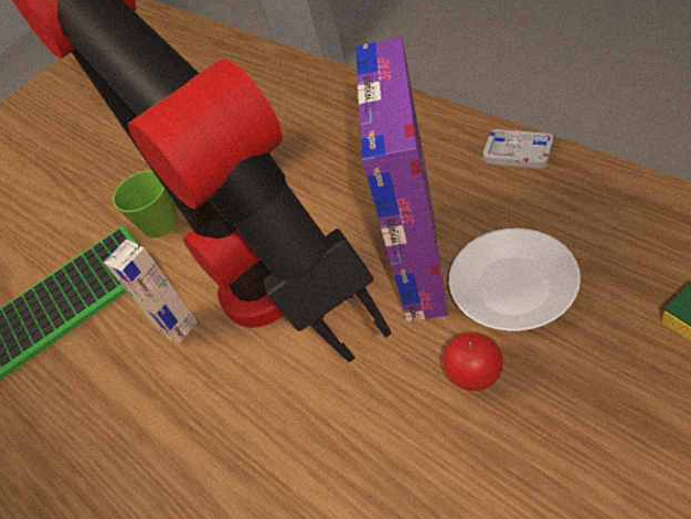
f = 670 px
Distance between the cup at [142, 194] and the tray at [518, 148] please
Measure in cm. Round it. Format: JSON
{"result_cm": 62}
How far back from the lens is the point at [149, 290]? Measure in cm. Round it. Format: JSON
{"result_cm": 89}
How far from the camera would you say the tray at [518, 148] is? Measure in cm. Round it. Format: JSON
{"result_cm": 106}
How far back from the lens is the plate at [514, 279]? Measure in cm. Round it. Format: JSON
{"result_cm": 91}
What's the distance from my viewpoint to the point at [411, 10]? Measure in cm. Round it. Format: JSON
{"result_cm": 274}
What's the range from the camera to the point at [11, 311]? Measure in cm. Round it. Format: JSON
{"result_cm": 107}
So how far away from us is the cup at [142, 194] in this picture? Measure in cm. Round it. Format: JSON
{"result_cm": 113}
